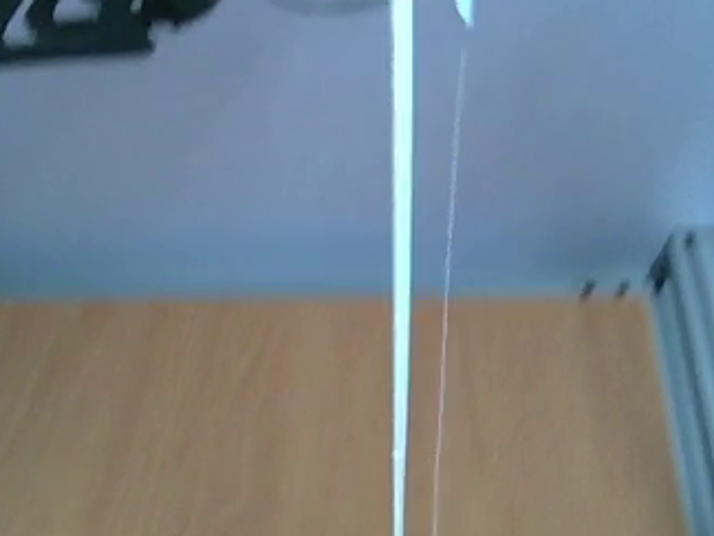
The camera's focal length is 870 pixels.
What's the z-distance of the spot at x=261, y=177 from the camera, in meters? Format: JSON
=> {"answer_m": 0.767}
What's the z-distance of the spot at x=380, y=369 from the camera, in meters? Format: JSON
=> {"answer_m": 0.695}
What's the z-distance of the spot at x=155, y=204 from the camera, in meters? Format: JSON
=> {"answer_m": 0.797}
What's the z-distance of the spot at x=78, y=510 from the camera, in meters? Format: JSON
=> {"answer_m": 0.630}
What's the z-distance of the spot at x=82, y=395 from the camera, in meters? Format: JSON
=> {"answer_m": 0.709}
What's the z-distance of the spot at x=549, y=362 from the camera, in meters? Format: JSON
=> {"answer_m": 0.683}
